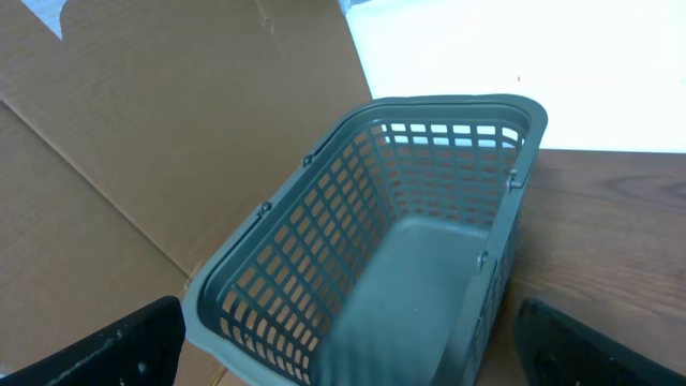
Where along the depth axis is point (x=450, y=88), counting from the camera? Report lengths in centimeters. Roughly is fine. 77cm
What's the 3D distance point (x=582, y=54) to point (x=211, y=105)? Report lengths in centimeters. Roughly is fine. 63cm
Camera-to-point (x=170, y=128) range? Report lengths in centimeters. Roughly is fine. 49cm
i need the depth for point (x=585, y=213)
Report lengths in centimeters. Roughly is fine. 60cm
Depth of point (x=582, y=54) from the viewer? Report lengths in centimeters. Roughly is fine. 60cm
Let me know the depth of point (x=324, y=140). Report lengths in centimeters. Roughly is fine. 53cm
